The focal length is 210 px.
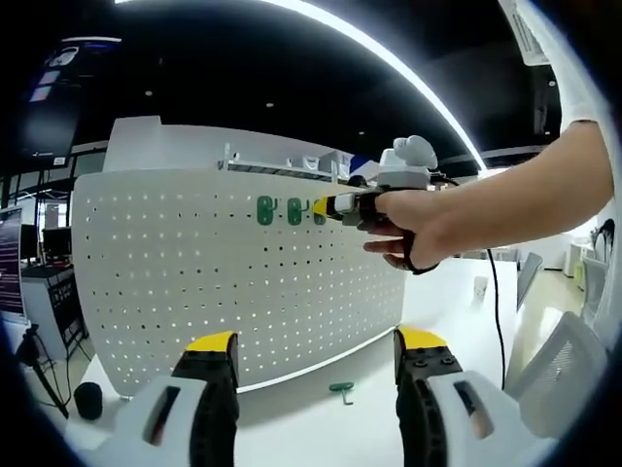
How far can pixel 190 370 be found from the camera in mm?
64

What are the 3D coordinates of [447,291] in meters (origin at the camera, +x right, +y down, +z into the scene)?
(0.617, 0.249, 0.782)

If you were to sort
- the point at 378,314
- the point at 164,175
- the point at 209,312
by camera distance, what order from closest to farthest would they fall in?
the point at 164,175 → the point at 209,312 → the point at 378,314

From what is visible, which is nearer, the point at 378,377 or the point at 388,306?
the point at 378,377

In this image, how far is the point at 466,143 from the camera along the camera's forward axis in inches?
108.10

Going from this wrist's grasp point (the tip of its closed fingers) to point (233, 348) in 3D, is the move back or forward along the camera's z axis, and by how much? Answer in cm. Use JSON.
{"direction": "back", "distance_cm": 2.9}

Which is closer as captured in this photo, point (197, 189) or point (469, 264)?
point (197, 189)

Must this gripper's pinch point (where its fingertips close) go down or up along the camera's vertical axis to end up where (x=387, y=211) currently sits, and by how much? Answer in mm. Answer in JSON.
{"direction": "up", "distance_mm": 79}

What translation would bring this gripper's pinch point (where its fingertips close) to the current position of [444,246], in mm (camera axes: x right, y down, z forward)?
(126, -42, 42)

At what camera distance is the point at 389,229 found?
10.19 inches

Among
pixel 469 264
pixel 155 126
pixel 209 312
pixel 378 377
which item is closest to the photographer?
pixel 209 312

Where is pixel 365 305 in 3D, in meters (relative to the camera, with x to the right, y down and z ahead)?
(0.118, 0.154, 0.441)

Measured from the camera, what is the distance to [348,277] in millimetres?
404

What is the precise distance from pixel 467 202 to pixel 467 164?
19.003ft

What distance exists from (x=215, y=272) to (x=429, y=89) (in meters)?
2.633

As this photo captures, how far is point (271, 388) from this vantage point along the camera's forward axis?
0.294 m

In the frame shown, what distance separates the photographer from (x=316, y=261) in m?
0.358

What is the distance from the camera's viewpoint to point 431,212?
0.173m

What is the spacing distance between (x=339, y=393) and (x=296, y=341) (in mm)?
128

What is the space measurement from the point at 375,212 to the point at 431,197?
0.078 m

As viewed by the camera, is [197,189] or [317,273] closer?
[197,189]

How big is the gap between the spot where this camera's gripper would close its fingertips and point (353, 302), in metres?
0.317

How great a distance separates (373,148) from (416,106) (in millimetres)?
1349

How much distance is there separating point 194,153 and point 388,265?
2.768m

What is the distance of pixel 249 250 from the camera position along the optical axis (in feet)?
0.954

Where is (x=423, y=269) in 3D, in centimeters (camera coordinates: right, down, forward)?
(12.4, 3.6, 20.8)

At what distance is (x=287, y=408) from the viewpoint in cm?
24.6
